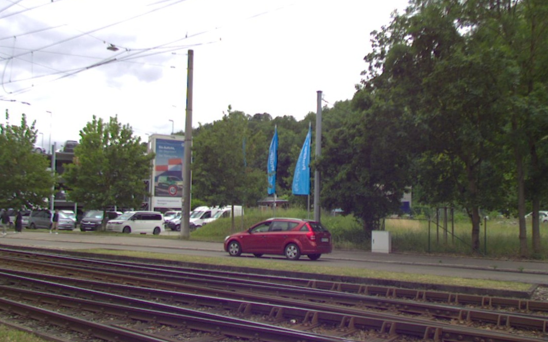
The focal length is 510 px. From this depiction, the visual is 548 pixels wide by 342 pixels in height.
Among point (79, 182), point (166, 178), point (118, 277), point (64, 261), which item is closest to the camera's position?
point (118, 277)

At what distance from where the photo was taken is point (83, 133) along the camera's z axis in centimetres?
3706

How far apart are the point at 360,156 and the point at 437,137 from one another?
16.1ft

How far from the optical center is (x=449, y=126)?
65.3 feet

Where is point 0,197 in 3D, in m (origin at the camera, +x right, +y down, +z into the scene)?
(-22.60, 2.11, 41.44)

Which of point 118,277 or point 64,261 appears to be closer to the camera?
point 118,277

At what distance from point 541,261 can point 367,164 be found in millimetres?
8427

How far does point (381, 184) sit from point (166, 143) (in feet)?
141

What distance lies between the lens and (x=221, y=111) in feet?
99.9

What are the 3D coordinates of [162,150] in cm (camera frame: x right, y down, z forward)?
(-1405, -246, 6374)

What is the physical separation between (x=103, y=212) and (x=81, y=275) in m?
25.3

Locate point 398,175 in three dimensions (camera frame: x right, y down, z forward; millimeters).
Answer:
(5451, 189, 22344)

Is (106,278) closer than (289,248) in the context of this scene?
Yes

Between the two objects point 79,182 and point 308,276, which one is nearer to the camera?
point 308,276

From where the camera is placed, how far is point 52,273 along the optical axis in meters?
13.0

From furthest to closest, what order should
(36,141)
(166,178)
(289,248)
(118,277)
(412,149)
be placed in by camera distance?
1. (166,178)
2. (36,141)
3. (412,149)
4. (289,248)
5. (118,277)

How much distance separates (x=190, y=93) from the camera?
30.7m

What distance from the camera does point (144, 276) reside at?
1193 centimetres

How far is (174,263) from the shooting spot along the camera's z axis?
579 inches

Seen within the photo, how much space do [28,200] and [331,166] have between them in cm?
2921

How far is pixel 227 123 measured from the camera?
2944cm

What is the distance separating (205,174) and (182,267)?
46.3 feet

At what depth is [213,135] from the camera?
30.8 m
